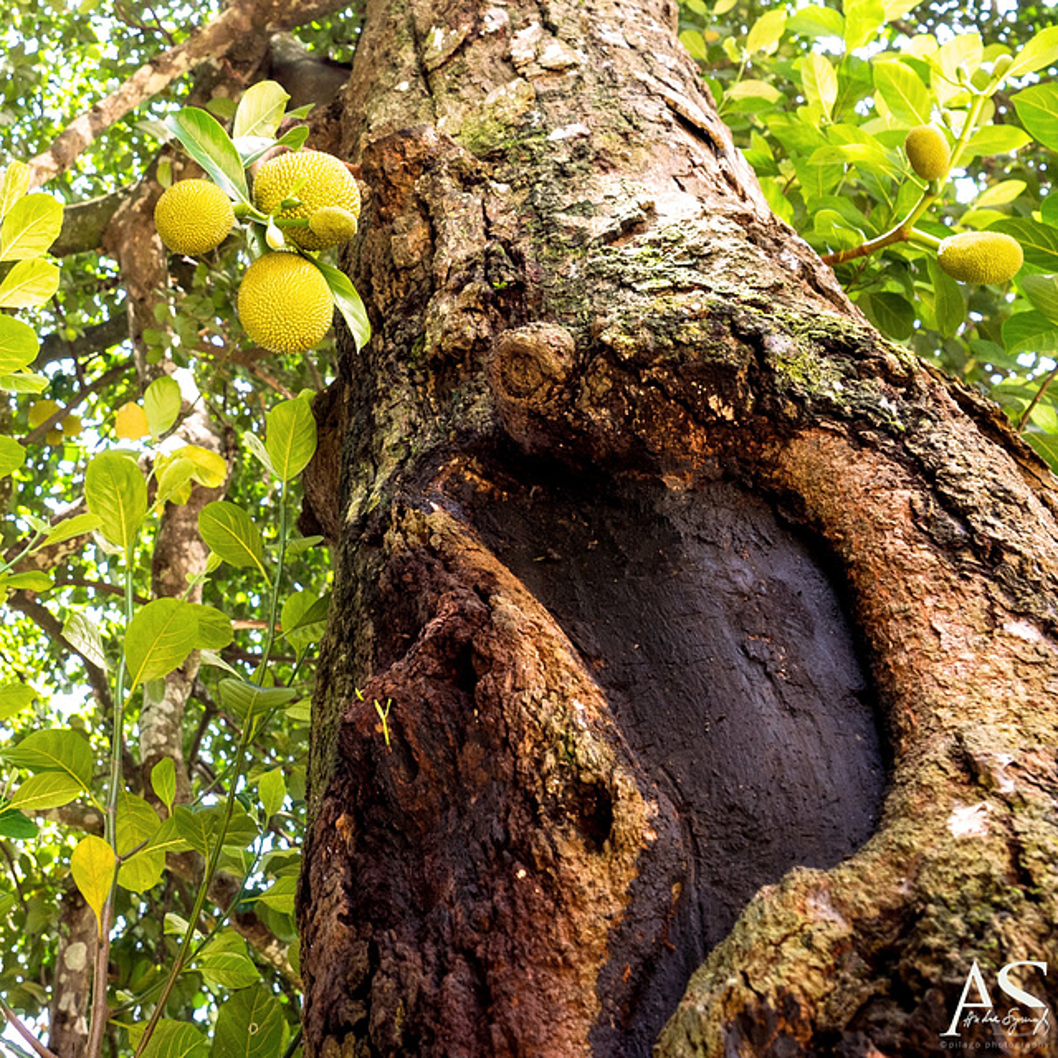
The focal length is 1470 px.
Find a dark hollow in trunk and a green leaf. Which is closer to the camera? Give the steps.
Dark hollow in trunk: pixel (700, 690), depth: about 133.1 cm
Green leaf: pixel (116, 498), depth: about 153.8 cm
Depths: 133.1 < 153.8
Closer: dark hollow in trunk
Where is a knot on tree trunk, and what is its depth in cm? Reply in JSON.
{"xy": [531, 377], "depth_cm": 138.4}
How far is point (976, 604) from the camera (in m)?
1.288
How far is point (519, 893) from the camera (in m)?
1.207
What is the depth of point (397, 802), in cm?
130.4
